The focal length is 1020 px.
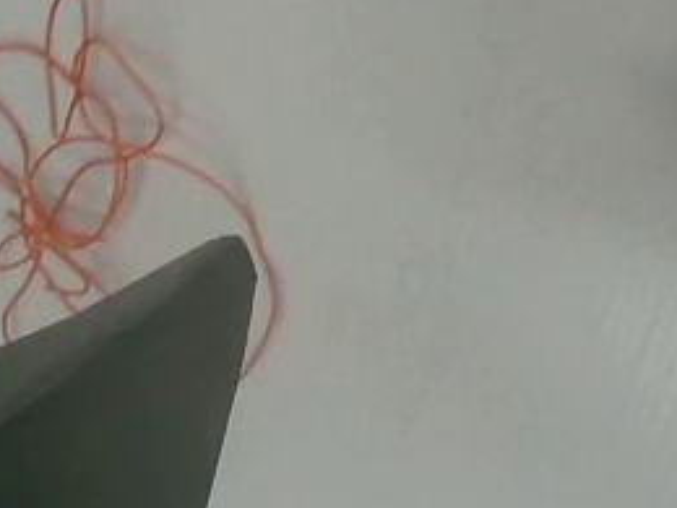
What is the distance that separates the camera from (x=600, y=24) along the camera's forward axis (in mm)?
340

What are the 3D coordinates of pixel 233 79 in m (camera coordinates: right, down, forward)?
(-0.040, -0.069, 0.407)

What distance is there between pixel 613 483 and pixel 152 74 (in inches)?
9.49

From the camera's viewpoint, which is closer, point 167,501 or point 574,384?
point 167,501

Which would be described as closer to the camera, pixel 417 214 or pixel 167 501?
pixel 167 501

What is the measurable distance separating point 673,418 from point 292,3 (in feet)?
0.688

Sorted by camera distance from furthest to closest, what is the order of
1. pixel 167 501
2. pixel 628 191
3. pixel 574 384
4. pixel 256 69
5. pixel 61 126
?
pixel 61 126
pixel 256 69
pixel 574 384
pixel 628 191
pixel 167 501

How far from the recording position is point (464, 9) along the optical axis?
360mm

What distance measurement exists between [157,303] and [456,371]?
28.1 cm

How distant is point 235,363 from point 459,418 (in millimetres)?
259

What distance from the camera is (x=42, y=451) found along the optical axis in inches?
3.71

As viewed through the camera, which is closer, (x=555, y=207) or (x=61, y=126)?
(x=555, y=207)

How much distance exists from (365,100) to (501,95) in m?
0.054

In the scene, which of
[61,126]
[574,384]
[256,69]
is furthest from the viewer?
[61,126]

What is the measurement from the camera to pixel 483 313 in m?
0.382

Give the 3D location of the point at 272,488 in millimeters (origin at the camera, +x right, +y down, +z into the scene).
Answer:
(-25, 95, 436)

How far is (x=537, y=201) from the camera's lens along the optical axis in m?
0.363

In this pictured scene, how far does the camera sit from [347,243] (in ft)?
1.313

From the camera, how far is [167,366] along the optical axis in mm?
123

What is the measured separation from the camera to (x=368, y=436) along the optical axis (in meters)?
0.413

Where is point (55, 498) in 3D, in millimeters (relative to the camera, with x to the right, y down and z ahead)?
(-24, 21, 97)

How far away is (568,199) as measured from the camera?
14.09 inches

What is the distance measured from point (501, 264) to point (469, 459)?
0.257 feet
